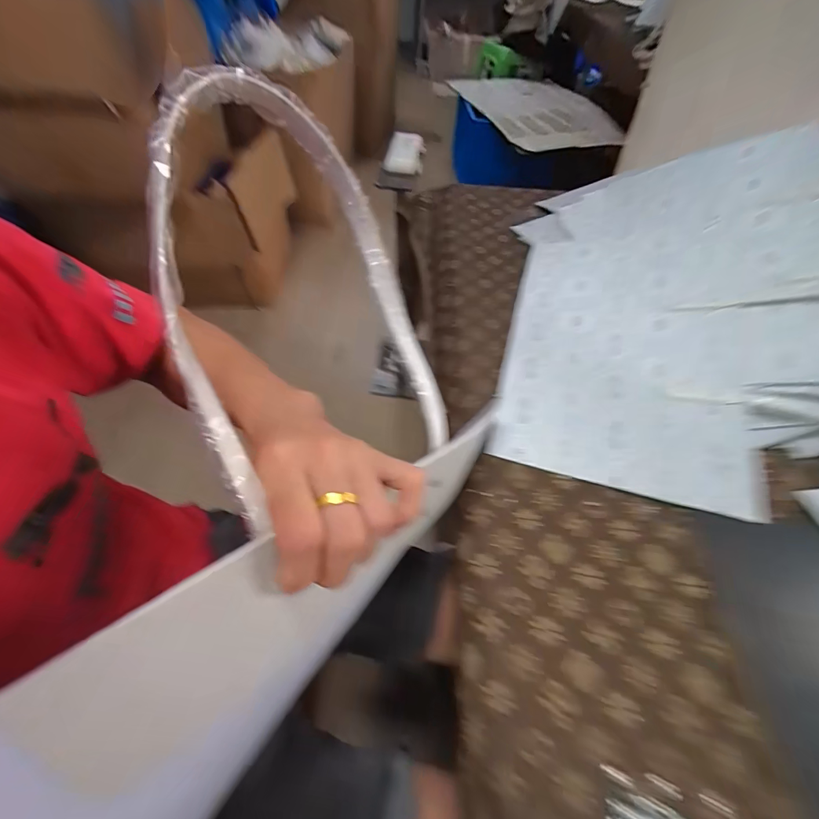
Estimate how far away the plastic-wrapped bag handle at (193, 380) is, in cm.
22.9
